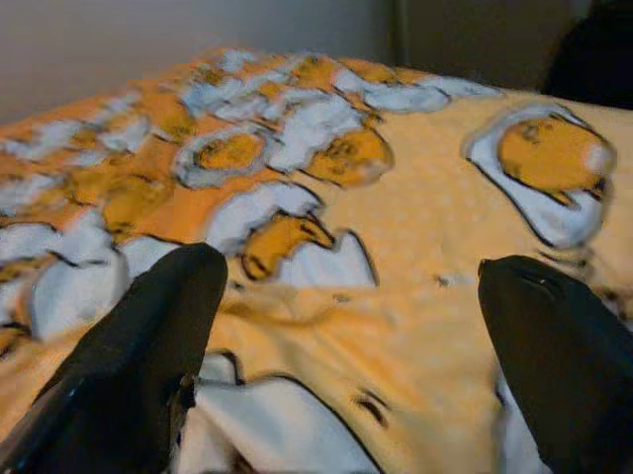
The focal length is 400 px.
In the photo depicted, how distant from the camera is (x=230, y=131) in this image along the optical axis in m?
0.699

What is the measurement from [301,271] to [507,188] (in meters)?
0.226

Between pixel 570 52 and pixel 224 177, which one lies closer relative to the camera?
pixel 224 177

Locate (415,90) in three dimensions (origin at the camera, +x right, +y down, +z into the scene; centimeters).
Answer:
(15.6, -24.0, 65.6)

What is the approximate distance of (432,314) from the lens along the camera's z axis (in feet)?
1.000

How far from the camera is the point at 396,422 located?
238 millimetres

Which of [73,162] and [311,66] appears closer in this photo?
[73,162]

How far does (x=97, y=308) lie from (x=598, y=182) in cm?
50.6

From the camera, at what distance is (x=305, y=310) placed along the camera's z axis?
12.79 inches

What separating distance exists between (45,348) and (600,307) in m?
0.316

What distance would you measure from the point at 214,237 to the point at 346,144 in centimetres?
22.7

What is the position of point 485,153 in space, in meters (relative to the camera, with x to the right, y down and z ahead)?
(0.189, -0.097, 0.465)

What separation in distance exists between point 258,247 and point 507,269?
0.346 m

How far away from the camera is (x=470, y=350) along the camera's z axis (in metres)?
0.278

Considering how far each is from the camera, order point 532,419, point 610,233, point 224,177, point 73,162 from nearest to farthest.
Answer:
1. point 532,419
2. point 610,233
3. point 224,177
4. point 73,162

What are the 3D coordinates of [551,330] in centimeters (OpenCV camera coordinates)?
(4.3, 1.7, 7.5)

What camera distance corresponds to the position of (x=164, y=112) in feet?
2.817

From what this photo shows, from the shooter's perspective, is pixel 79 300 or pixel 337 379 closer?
pixel 337 379

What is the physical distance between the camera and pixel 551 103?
0.530m

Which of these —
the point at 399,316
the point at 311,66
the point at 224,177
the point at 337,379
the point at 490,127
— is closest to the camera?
the point at 337,379

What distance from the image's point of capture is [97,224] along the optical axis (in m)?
0.511

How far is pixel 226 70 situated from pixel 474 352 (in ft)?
3.155

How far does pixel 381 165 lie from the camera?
0.499 m
